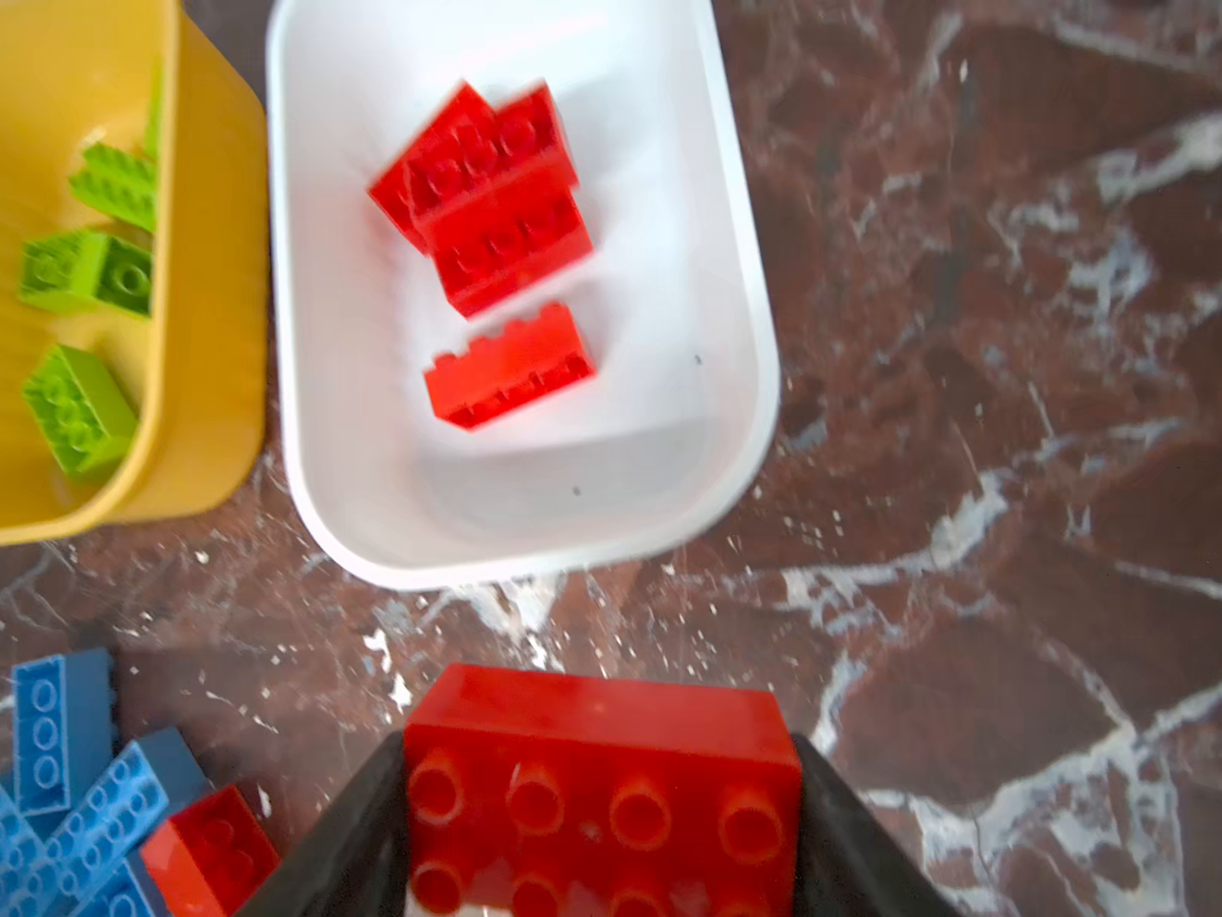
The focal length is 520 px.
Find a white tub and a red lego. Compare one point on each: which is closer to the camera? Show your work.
White tub: at (594, 479), depth ~ 21.8 cm
Red lego: at (599, 797), depth ~ 7.5 cm
Comparison: 7.5 < 21.8
Answer: red lego
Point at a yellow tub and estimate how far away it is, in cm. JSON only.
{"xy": [34, 84], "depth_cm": 27.4}
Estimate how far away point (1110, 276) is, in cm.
18.7
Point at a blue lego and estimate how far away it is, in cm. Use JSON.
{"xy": [65, 708], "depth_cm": 24.0}
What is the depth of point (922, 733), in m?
0.184
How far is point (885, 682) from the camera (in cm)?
18.8
